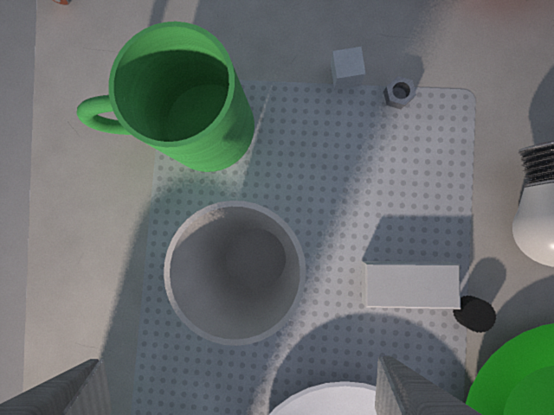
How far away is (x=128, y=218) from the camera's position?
0.907 feet

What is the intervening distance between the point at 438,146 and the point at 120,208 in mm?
248

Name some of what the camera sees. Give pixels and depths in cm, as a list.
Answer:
- nut (402, 85): 26.3 cm
- mug (177, 97): 27.3 cm
- cap (475, 314): 24.0 cm
- cup (235, 272): 26.4 cm
- block (410, 284): 24.0 cm

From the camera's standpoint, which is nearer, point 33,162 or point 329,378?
point 329,378

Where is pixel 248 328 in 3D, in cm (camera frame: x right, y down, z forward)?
(-1.5, 6.5, 18.8)

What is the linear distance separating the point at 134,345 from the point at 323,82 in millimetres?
248

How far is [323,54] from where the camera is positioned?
274 millimetres

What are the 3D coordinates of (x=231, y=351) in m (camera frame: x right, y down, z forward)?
(-0.034, 0.108, 0.264)

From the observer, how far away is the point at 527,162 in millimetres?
235

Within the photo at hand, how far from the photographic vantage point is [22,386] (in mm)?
1231

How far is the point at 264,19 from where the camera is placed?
0.916ft

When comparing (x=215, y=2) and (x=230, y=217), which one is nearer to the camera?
(x=230, y=217)

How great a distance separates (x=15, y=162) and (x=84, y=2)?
1.273 m

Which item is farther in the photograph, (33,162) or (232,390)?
(33,162)

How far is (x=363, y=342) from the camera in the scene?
25.8 cm

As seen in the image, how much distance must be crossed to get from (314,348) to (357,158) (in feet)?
0.475

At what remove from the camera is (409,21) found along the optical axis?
0.271m

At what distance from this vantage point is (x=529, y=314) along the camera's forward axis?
252 mm
